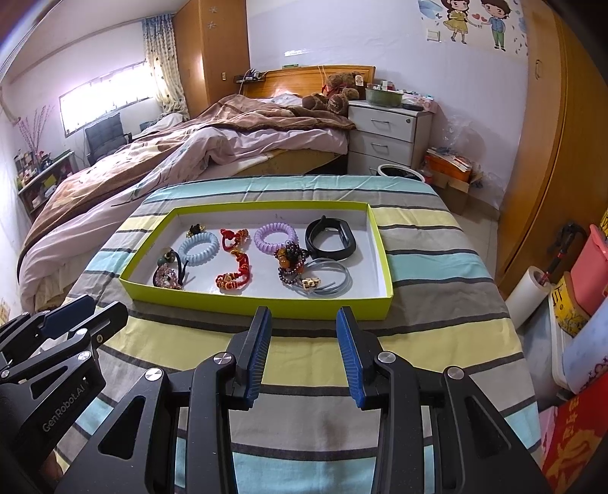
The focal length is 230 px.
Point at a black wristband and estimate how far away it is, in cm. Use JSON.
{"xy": [323, 224], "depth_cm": 28.8}
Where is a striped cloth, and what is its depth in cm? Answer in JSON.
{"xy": [304, 433], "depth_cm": 13.0}
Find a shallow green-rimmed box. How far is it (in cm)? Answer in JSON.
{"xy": [174, 228], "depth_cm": 30.8}
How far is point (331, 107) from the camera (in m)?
1.140
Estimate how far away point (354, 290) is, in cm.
22.3
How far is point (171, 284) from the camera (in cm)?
23.2
